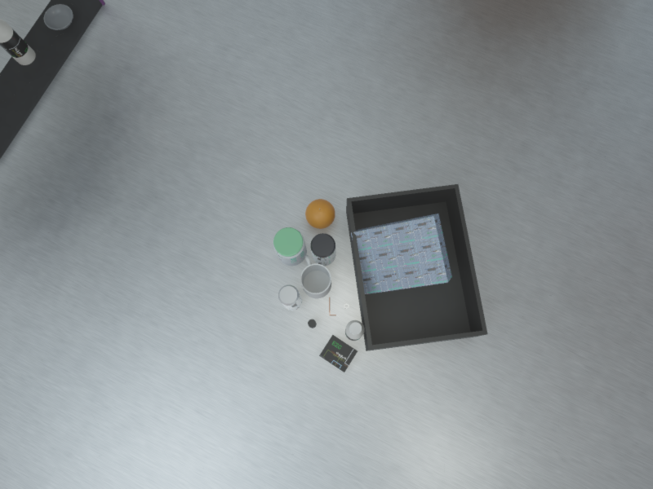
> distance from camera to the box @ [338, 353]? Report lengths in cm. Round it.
137cm
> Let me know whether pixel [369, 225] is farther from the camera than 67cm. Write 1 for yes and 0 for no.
1
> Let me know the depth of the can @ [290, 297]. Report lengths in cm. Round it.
131cm
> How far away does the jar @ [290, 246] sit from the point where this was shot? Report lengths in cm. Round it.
134cm
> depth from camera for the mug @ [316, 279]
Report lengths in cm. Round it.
145cm
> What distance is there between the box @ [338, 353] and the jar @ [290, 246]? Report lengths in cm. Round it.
31cm
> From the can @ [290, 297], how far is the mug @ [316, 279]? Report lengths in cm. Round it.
16cm
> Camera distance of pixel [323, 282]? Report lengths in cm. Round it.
144cm
